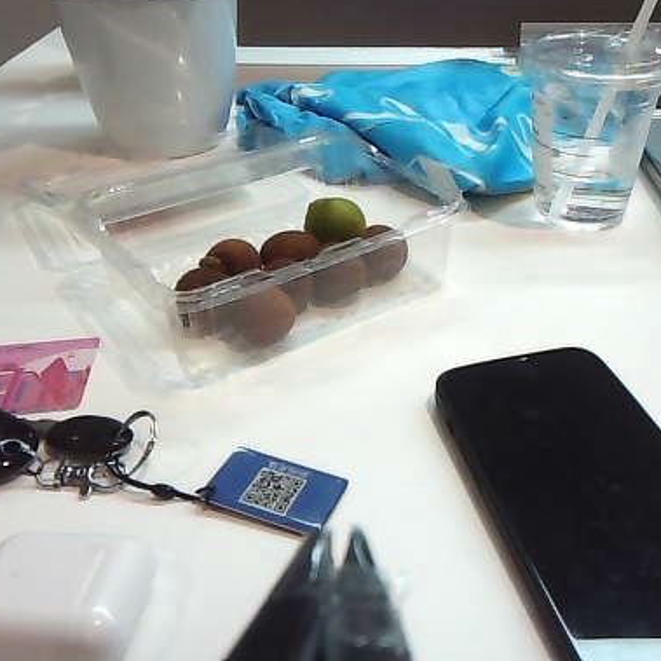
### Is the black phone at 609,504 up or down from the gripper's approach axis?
down

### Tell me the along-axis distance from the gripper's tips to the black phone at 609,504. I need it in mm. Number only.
146

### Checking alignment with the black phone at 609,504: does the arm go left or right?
right

